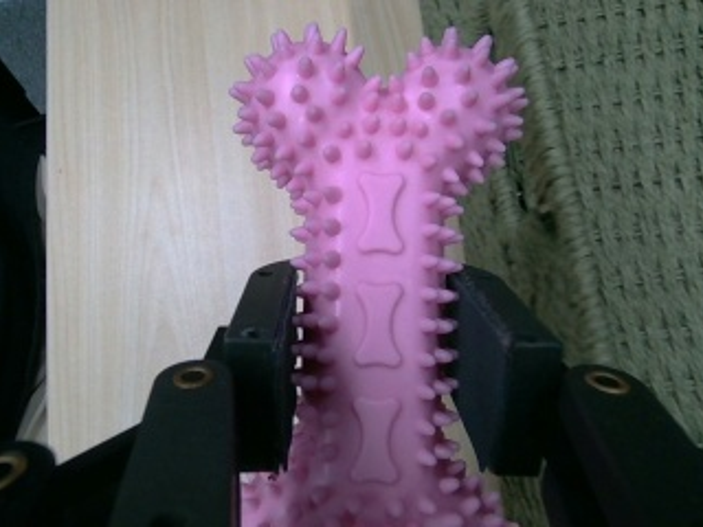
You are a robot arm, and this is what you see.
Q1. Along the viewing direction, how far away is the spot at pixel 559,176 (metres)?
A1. Close to 0.253 m.

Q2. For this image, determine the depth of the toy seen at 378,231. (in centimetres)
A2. Roughly 7.8 cm from the viewpoint.

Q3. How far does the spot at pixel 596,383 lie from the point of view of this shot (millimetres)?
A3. About 66 mm from the camera.

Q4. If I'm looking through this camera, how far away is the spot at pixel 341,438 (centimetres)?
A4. About 7.3 cm from the camera.

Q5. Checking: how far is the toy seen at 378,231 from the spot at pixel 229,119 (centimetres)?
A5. roughly 23.1 cm

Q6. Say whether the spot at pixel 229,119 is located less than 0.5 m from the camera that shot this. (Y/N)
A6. Y.

